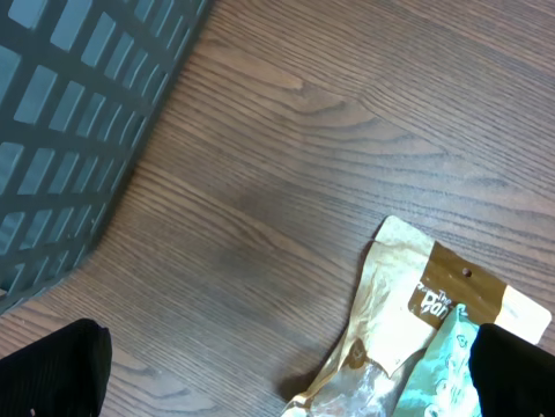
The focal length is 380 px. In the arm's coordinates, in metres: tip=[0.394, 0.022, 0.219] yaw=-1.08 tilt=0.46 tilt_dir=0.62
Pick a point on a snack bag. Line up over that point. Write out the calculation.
Snack bag: at (419, 279)
Spot straight below the gripper: (300, 250)
Error right in the picture ≈ 0.092 m
Error up in the picture ≈ -0.019 m
Picture right, in the arm's axes = (cos(yaw), sin(yaw)) = (cos(-1.08), sin(-1.08)) = (0.471, -0.882)
Picture up, in the arm's axes = (-sin(yaw), cos(yaw)) = (0.882, 0.471)
Move = error right × picture right + error up × picture up = 0.092 × (0.471, -0.882) + (-0.019) × (0.882, 0.471) = (0.027, -0.090) m
Target = tip + move = (0.394, 0.022) + (0.027, -0.090) = (0.421, -0.068) m
Length of the move = √(0.027² + (-0.090)²) = 0.094 m
Lined up before moving (within 0.02 m)? 0.094 ≥ 0.02, so no
